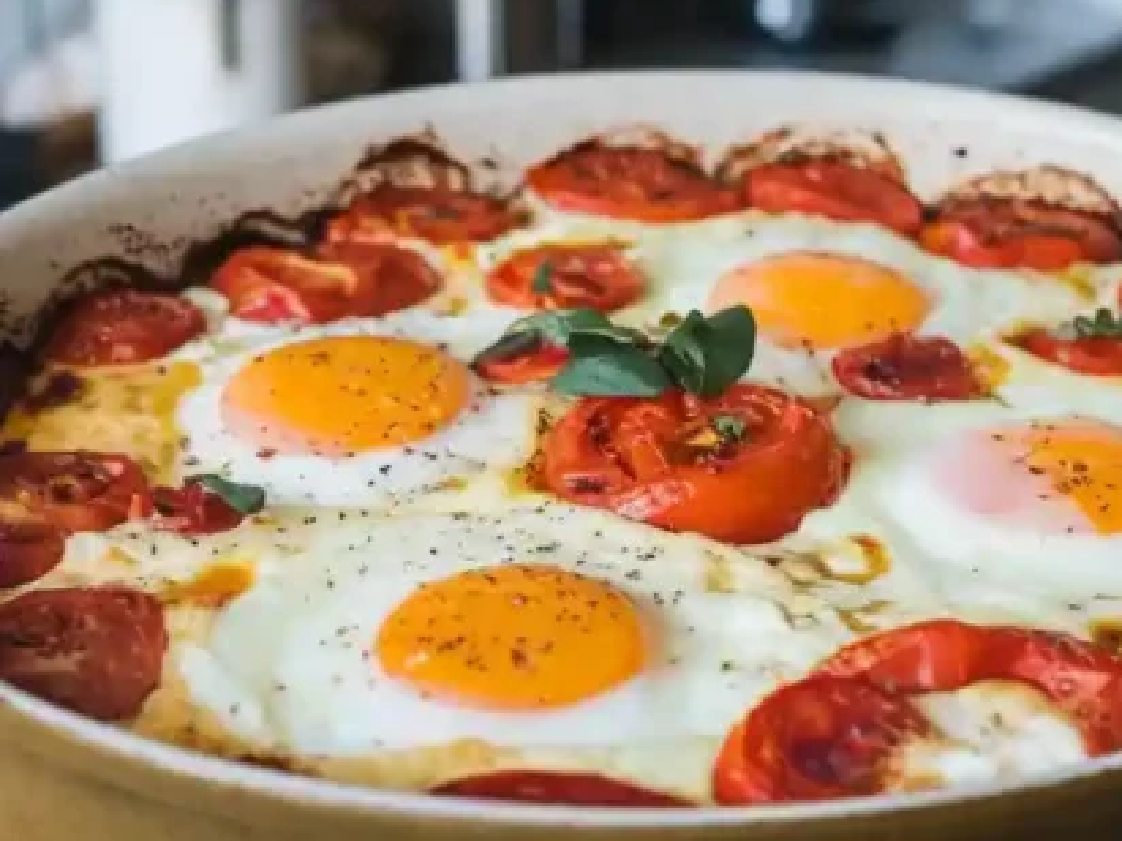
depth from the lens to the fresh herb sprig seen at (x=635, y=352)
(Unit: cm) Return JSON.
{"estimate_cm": 65.2}
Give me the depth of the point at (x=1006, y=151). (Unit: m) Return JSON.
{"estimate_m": 0.765}
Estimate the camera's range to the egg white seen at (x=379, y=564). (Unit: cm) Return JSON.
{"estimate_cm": 62.3}
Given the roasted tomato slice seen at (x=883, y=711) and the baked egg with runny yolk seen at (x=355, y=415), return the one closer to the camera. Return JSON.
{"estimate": "roasted tomato slice"}
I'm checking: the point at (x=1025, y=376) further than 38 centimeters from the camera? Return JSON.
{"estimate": true}
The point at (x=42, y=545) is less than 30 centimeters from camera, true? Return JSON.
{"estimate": false}
